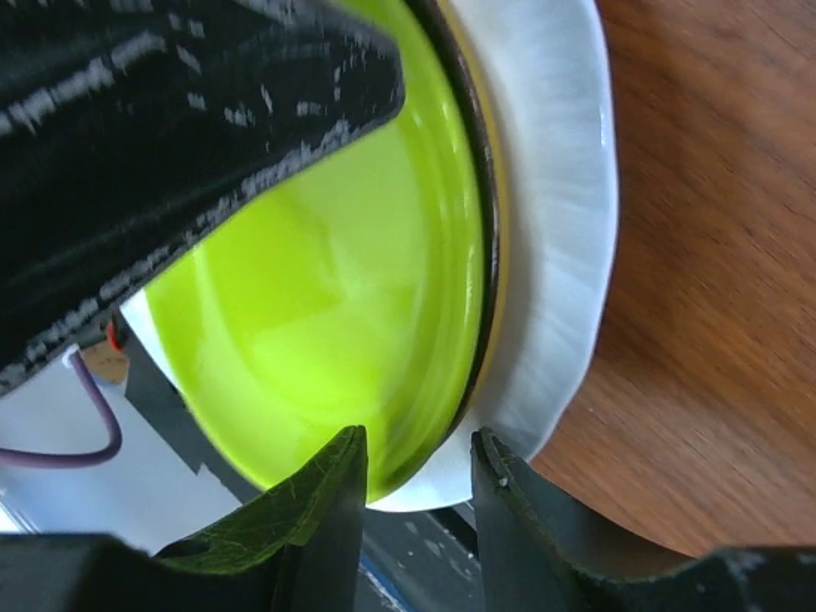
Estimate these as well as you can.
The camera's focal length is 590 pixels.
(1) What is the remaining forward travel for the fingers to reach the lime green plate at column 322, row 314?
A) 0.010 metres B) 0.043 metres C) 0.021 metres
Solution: B
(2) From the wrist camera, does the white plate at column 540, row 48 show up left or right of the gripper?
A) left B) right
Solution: B
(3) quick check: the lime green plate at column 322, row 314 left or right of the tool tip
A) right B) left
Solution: B
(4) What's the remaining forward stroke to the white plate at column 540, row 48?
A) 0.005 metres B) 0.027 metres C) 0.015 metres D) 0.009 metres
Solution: B
